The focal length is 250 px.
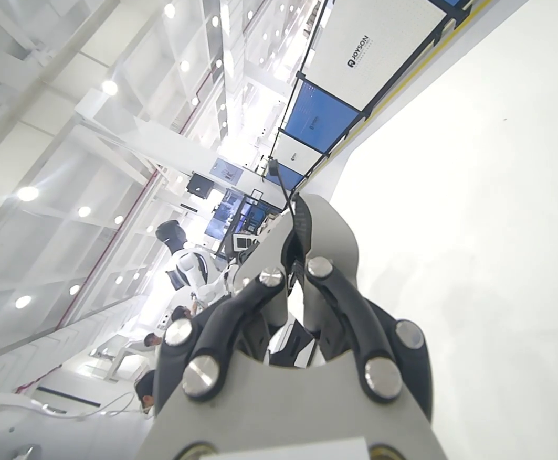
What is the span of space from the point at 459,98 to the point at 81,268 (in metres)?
7.273

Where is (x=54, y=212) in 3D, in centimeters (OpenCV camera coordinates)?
(-416.4, -35.6, 478.8)

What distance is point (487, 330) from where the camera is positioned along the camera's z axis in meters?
0.190

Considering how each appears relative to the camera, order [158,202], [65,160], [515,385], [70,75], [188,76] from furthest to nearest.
[158,202] > [188,76] > [65,160] > [70,75] > [515,385]

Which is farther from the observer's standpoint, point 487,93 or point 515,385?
point 487,93

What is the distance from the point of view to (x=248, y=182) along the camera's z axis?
5.117m

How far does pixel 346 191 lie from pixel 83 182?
6218mm

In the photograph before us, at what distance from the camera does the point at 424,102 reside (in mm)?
446

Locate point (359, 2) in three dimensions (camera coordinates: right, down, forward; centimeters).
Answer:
(70.2, -195.6, 185.1)

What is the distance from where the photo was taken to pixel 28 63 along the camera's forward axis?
12.402ft

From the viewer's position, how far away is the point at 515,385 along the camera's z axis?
6.31 inches

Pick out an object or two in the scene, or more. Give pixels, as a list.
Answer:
- zip tie (285, 193)

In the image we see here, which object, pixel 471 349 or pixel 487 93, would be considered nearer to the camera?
pixel 471 349

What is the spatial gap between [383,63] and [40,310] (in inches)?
281.25

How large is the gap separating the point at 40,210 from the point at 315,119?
5052mm

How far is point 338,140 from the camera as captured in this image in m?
3.589

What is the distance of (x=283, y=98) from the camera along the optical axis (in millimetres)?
6143

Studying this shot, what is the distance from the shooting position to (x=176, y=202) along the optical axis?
645.4 cm
